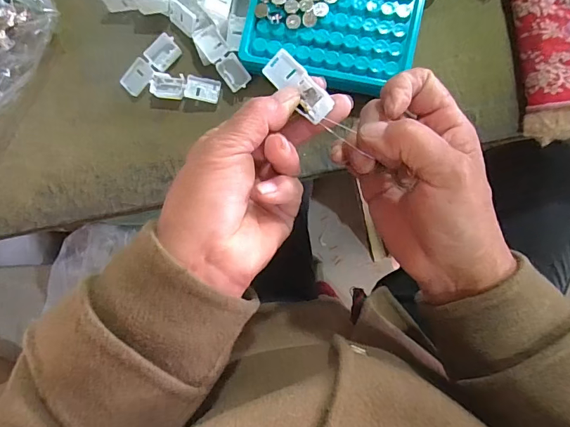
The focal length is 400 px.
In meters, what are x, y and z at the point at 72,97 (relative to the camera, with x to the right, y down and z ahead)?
(-0.178, -0.097, 0.338)

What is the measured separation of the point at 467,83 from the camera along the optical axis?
0.318 m

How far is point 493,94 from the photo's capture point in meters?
0.316

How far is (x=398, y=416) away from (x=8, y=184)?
33.6cm

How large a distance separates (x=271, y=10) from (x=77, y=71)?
171mm

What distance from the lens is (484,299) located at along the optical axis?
0.222 meters

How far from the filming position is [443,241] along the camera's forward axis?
0.216 m

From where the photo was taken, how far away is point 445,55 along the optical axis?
323 mm

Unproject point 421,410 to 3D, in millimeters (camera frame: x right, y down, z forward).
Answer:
(76, 109, 223)

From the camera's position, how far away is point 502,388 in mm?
231

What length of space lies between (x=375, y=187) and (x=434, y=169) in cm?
6.7

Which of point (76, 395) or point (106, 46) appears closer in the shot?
point (76, 395)

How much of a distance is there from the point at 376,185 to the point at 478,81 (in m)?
0.134

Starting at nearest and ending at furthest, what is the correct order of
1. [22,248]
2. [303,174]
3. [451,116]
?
[451,116]
[303,174]
[22,248]

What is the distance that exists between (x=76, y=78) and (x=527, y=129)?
0.364 meters

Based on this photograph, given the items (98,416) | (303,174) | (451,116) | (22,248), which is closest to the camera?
(98,416)

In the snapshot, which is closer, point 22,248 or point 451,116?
point 451,116

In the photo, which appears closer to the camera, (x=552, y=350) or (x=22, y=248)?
(x=552, y=350)

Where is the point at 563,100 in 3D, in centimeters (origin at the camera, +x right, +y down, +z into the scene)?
(20.4, -8.3, 29.6)

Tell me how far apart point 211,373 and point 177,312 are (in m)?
0.050

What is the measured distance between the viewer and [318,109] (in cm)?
22.3

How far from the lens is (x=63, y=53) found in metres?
0.341

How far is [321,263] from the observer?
99.4 centimetres
